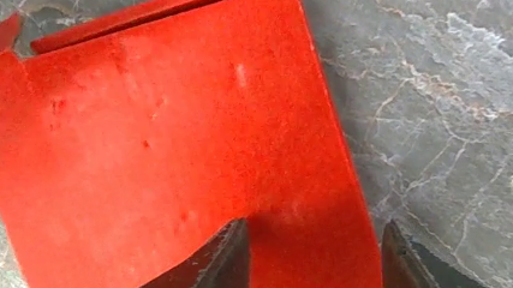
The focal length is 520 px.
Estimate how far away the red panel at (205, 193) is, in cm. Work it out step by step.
Real size ≈ 10.3 cm
Edges: (14, 254), (347, 148)
Size in the image = sqrt((347 - 14)^2 + (254 - 148)^2) = 349 px
Distance = focal length * real size / size in the image = 520 * 10.3 / 349 = 15.3 cm
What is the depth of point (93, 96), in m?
0.147
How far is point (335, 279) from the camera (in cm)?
15.7
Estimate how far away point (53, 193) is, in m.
0.149
